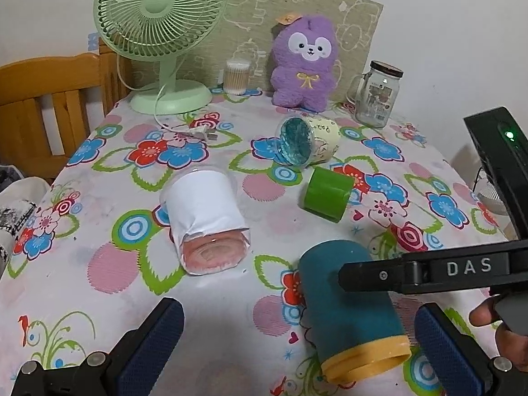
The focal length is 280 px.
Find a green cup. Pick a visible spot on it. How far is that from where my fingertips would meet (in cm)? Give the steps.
Where the fingertips would meet: pixel (296, 293), depth ≈ 13.1 cm
Green cup: pixel (325, 195), depth ≈ 30.0 cm
Ahead = object depth - fingertip depth = 30.0 - 13.1 = 16.9 cm
Right of the fingertips ≈ 3.2 cm
Down from the fingertips ≈ -6.2 cm
Straight-line distance = √(ahead² + right² + down²) = √(16.9² + 3.2² + (-6.2)²) = 18.3 cm
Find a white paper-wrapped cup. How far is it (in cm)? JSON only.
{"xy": [204, 217], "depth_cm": 20.5}
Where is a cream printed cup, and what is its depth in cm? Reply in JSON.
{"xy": [310, 140], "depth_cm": 35.8}
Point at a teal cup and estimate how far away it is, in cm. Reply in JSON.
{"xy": [351, 305], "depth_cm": 18.2}
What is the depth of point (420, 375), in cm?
20.2
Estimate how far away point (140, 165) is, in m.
0.330
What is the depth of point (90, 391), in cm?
4.9
